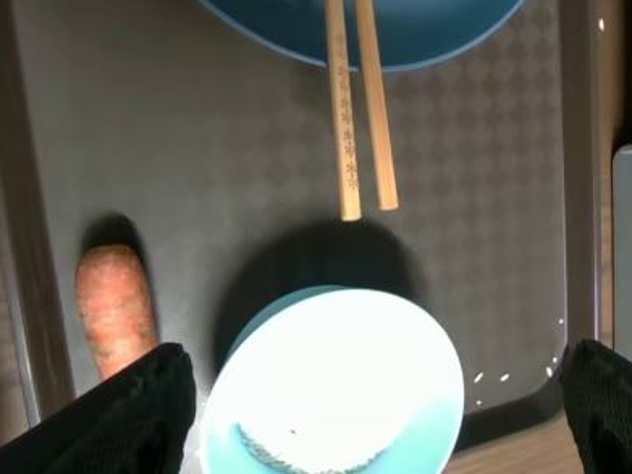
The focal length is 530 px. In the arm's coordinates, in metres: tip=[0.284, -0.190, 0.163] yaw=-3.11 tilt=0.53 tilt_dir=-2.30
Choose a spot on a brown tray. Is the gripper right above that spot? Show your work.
Brown tray: at (155, 123)
Going straight down, the gripper lands at: (240, 225)
Offset right in the image ≈ -0.036 m
Offset up in the image ≈ 0.048 m
Image right, in the arm's axes = (cos(yaw), sin(yaw)) = (cos(-3.11), sin(-3.11)) = (-1.000, -0.032)
Image up, in the arm's axes = (-sin(yaw), cos(yaw)) = (0.032, -1.000)
Move = offset right * image right + offset up * image up = -0.036 * (-1.000, -0.032) + 0.048 * (0.032, -1.000) = (0.038, -0.047) m
New position = tip + move = (0.284, -0.190) + (0.038, -0.047) = (0.322, -0.237) m
Length of the move = sqrt(0.038^2 + (-0.047)^2) = 0.060 m
Lined up (within 0.02 m)? 0.060 >= 0.02, so no
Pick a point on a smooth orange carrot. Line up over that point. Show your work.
Smooth orange carrot: at (113, 295)
Going straight down, the gripper lands at: (240, 225)
Offset right in the image ≈ -0.054 m
Offset up in the image ≈ -0.021 m
Image right, in the arm's axes = (cos(yaw), sin(yaw)) = (cos(-3.11), sin(-3.11)) = (-1.000, -0.032)
Image up, in the arm's axes = (-sin(yaw), cos(yaw)) = (0.032, -1.000)
Move = offset right * image right + offset up * image up = -0.054 * (-1.000, -0.032) + (-0.021) * (0.032, -1.000) = (0.053, 0.023) m
New position = tip + move = (0.284, -0.190) + (0.053, 0.023) = (0.337, -0.167) m
Length of the move = sqrt(0.053^2 + 0.023^2) = 0.058 m
Lined up already (within 0.02 m)? 0.058 >= 0.02, so no
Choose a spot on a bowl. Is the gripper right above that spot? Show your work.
Bowl: at (296, 314)
Going straight down, the gripper lands at: (240, 225)
Offset right in the image ≈ 0.018 m
Offset up in the image ≈ -0.034 m
Image right, in the arm's axes = (cos(yaw), sin(yaw)) = (cos(-3.11), sin(-3.11)) = (-1.000, -0.032)
Image up, in the arm's axes = (-sin(yaw), cos(yaw)) = (0.032, -1.000)
Move = offset right * image right + offset up * image up = 0.018 * (-1.000, -0.032) + (-0.034) * (0.032, -1.000) = (-0.019, 0.033) m
New position = tip + move = (0.284, -0.190) + (-0.019, 0.033) = (0.265, -0.157) m
Length of the move = sqrt((-0.019)^2 + 0.033^2) = 0.038 m
Lined up (within 0.02 m)? 0.038 >= 0.02, so no
